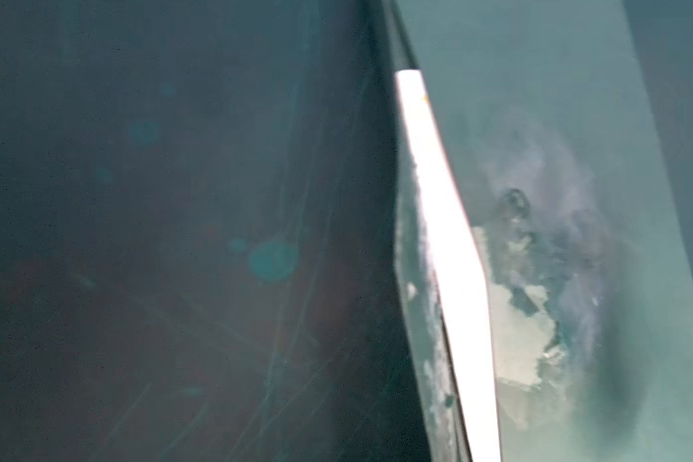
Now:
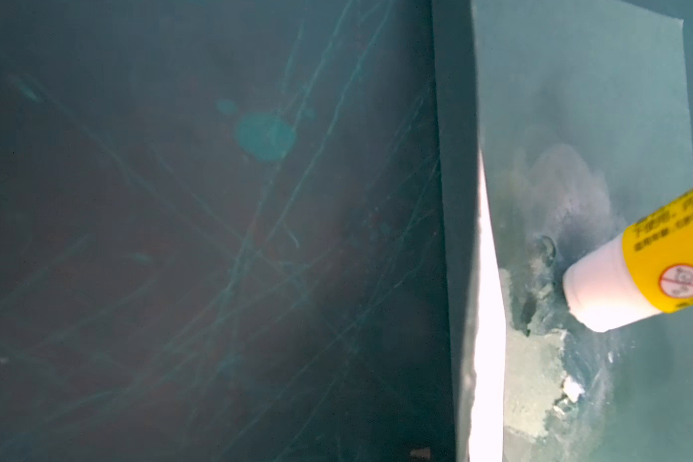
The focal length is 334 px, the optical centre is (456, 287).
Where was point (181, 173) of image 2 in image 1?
[216, 313]
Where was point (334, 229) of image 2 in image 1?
[347, 325]
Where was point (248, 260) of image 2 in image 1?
[282, 371]
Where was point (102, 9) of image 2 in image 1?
[137, 202]
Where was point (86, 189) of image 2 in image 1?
[147, 348]
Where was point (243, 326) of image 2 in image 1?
[288, 428]
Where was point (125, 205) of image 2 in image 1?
[179, 352]
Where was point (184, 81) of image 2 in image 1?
[207, 238]
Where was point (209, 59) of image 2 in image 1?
[223, 214]
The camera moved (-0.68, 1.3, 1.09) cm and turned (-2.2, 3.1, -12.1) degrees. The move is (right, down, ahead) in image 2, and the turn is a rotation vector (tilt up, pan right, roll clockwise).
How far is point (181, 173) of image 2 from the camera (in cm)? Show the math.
In image 1: (216, 313)
Lens distortion: small
Without the rotation = (216, 313) rotated by (2.2, -3.1, 12.1) degrees = (189, 246)
Parallax in y = 246 − 173 = 73 px
Pixels from centre = 246 − 287 = -41 px
Depth = (focal length × move down − pixels from centre × move ahead) ÷ parallax = (334 × 1.3 − (-41) × 1.09) ÷ 73 = (434.2 − (-44.69)) ÷ 73 = 478.89 ÷ 73 = 6.6 cm
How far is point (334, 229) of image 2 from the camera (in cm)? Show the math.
In image 1: (347, 325)
Lens distortion: small
Without the rotation = (347, 325) rotated by (2.2, -3.1, 12.1) degrees = (323, 287)
Parallax in y = 287 − 229 = 58 px
Pixels from centre = 287 − 287 = 0 px
Depth = (focal length × move down − pixels from centre × move ahead) ÷ parallax = (334 × 1.3 − 0 × 1.09) ÷ 58 = (434.2 − 0) ÷ 58 = 434.2 ÷ 58 = 7.5 cm
